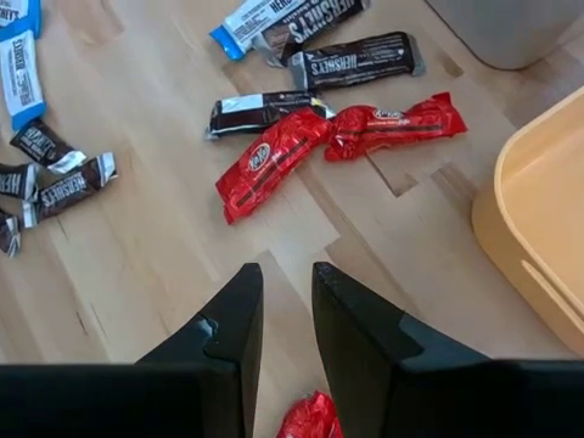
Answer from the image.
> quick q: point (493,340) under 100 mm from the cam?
no
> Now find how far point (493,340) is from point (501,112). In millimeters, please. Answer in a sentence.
In the real scene, point (501,112) and point (493,340) are separated by 143 mm, point to point.
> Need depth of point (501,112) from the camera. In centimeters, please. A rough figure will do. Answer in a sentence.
Point (501,112) has a depth from the camera of 27 cm.
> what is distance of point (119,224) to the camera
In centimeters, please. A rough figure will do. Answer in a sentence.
Point (119,224) lies at roughly 28 cm from the camera.
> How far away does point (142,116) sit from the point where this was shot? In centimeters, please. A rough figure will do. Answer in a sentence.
The z-distance from the camera to point (142,116) is 29 cm.
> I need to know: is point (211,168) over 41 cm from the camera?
no
